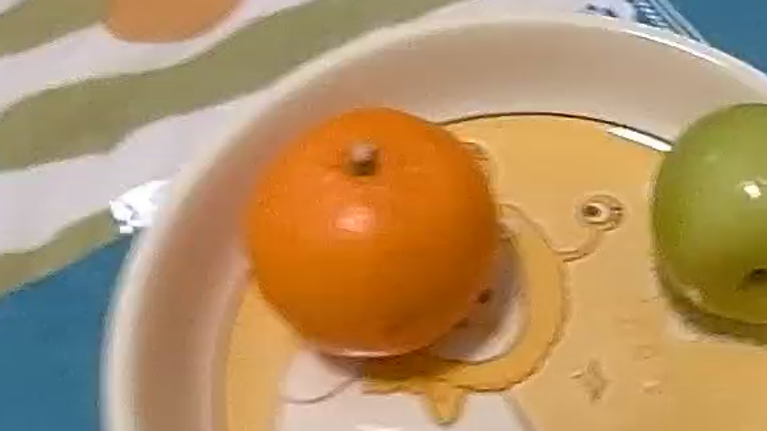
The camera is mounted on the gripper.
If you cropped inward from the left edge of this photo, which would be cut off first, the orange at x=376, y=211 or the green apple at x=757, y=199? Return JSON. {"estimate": "the orange"}
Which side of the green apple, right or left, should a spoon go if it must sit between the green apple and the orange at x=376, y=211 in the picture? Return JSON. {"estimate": "left"}
